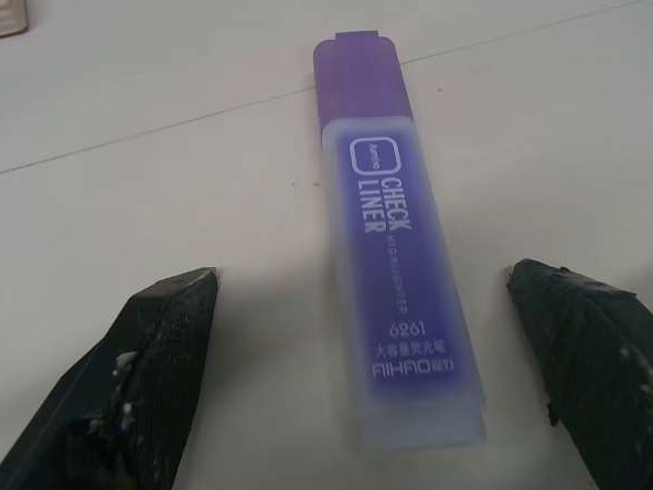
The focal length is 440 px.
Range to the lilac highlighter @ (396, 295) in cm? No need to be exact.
About 9 centimeters.
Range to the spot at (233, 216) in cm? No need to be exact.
About 11 centimeters.
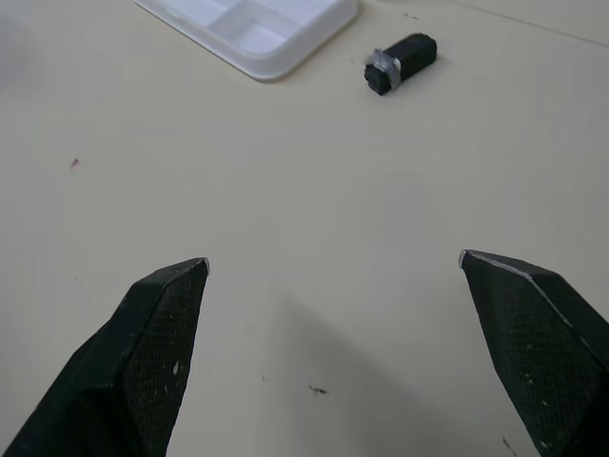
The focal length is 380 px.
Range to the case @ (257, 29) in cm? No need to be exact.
About 24 centimeters.
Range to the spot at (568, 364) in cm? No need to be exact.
About 6 centimeters.
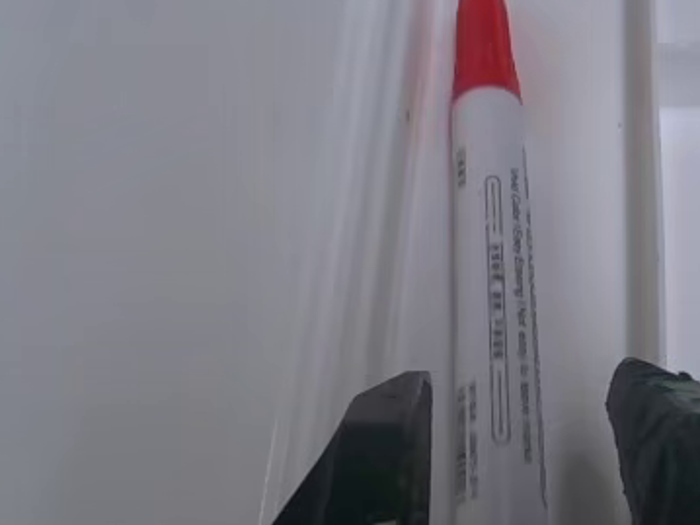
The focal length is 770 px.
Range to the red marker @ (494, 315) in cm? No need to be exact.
About 13 centimeters.
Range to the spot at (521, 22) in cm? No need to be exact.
About 16 centimeters.
